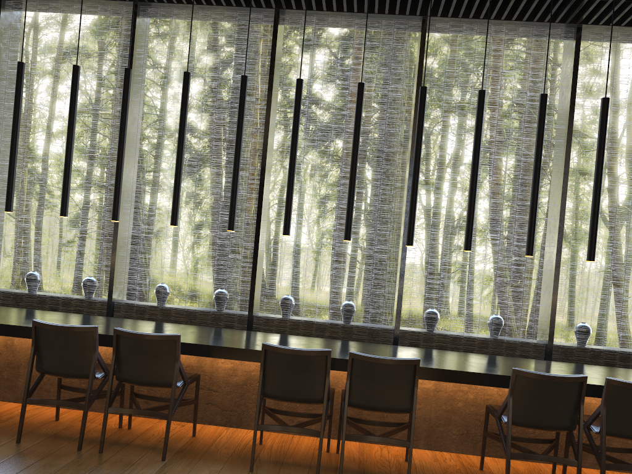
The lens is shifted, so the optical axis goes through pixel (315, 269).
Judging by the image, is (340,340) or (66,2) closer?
(340,340)

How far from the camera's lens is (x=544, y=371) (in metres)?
4.24

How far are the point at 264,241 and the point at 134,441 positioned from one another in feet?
8.60

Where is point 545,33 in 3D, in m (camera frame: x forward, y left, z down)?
(5.43, -2.28, -2.35)

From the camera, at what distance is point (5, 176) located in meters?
5.88

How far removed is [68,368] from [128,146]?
284cm

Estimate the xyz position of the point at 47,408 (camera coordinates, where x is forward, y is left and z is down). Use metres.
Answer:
(4.48, 2.20, 1.14)

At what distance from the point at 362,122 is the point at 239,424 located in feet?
51.0

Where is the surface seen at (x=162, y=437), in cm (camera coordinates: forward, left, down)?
(401, 113, 124)

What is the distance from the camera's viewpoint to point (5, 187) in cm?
616

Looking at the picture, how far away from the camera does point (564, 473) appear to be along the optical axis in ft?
12.7

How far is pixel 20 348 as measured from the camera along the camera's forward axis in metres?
4.54

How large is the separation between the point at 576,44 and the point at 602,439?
387 centimetres

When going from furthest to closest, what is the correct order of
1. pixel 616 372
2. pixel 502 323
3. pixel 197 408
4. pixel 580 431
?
pixel 502 323 > pixel 616 372 > pixel 197 408 > pixel 580 431

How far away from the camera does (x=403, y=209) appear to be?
18.6ft

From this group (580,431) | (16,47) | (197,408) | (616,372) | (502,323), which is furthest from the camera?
(16,47)

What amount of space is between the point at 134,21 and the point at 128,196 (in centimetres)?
182

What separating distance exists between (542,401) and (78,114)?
206 inches

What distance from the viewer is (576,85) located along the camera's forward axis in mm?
5346

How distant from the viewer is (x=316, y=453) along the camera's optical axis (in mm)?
3976

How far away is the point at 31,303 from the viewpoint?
5857mm

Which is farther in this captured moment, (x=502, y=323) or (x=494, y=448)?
(x=502, y=323)

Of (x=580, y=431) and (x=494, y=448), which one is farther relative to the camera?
(x=494, y=448)
